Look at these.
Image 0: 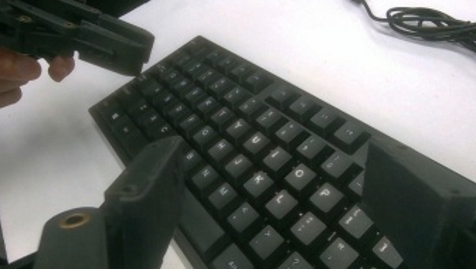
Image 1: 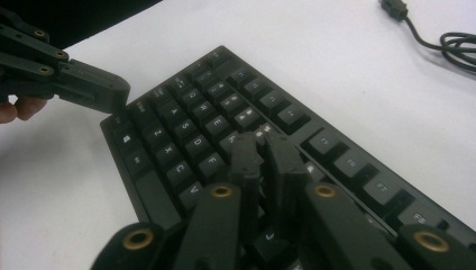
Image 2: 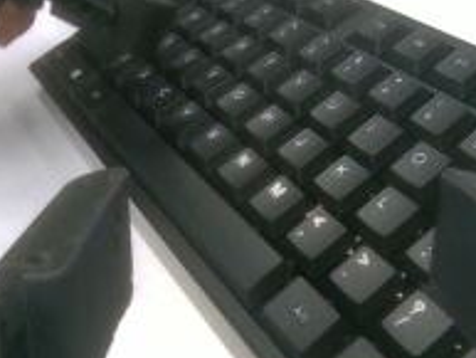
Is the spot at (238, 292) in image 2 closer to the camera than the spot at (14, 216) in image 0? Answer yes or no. Yes.
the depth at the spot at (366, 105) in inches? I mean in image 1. Approx. 7.1 in.
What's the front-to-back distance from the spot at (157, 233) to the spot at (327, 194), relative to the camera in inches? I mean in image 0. Approx. 3.2 in.
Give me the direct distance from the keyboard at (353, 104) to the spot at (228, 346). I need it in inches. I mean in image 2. Approx. 3.5 in.
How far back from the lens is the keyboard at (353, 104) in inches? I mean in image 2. Approx. 7.3 in.
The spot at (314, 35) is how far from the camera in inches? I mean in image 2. Approx. 8.6 in.
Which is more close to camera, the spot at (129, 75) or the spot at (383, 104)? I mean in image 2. The spot at (383, 104).
